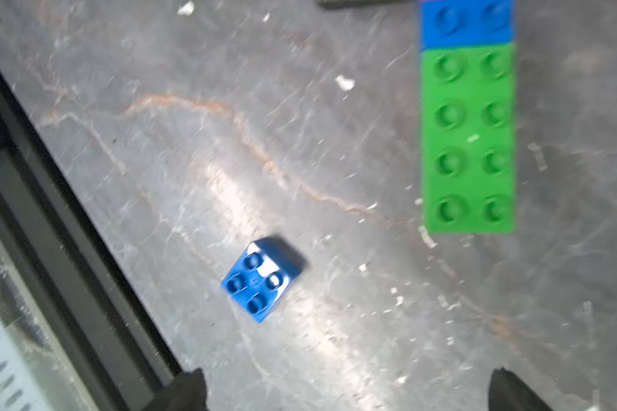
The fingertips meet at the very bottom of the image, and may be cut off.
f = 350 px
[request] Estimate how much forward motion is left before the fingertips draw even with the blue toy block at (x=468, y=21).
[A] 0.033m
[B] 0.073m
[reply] B
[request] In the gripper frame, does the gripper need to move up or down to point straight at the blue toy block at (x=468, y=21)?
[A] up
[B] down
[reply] A
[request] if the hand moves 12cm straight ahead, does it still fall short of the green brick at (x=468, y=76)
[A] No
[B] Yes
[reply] A
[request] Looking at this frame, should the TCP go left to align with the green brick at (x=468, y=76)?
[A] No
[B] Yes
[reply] A
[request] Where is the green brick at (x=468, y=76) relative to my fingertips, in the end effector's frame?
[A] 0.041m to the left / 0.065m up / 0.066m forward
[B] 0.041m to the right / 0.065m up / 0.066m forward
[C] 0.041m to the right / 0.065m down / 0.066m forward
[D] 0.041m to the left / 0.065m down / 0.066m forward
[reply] B
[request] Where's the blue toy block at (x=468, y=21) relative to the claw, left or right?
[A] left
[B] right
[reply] B
